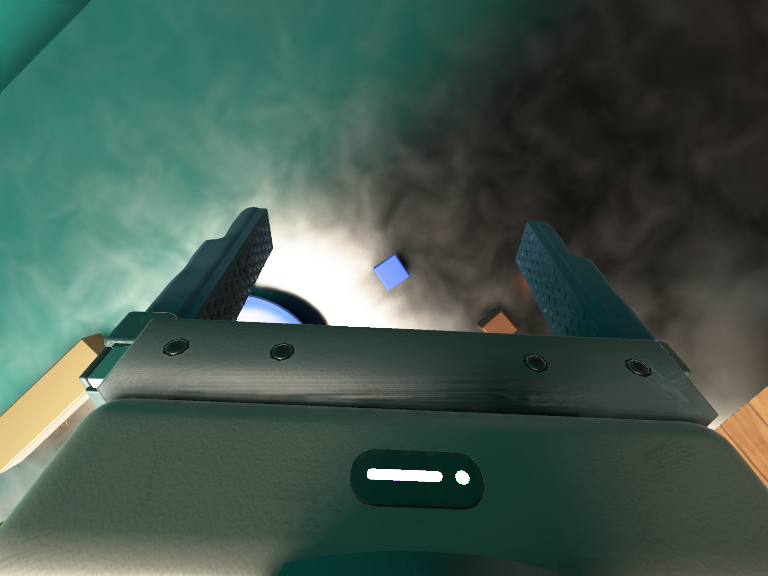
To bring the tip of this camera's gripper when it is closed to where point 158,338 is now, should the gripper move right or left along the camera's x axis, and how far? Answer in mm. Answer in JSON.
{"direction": "left", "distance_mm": 51}

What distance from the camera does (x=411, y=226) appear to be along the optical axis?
365mm

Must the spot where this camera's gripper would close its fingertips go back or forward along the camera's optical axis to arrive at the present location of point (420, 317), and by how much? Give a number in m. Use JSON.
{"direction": "forward", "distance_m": 0.212}

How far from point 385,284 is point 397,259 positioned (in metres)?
0.026

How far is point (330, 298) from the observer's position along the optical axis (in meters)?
0.370

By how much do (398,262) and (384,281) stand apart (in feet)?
0.074

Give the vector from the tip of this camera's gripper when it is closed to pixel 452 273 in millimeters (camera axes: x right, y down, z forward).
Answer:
(64, 9, 208)

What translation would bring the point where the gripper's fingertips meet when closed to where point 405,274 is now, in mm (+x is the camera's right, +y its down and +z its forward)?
(15, 11, 185)

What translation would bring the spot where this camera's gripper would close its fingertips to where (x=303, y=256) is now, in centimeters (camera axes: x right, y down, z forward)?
(-8.6, -0.8, 20.4)

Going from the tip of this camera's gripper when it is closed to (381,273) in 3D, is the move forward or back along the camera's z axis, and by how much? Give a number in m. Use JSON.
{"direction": "forward", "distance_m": 0.185}

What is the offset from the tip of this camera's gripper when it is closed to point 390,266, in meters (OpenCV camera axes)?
(0.001, 0.003, 0.184)

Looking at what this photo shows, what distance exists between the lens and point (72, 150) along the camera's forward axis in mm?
353

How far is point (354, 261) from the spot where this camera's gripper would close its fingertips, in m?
0.208

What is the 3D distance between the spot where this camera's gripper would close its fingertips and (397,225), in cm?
20.6

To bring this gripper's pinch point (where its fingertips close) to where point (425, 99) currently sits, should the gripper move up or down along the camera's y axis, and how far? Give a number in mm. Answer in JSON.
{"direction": "up", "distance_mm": 159}

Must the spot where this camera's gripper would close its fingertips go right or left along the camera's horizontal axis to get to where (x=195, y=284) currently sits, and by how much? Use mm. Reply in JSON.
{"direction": "left", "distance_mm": 61}

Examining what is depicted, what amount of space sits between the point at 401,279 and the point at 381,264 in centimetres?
2.4

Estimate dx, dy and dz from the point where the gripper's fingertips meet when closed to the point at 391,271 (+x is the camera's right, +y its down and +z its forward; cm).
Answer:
(0.2, 0.8, 18.5)

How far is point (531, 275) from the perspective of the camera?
148mm

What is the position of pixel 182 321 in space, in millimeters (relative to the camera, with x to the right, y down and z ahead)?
(-43, 7, 78)
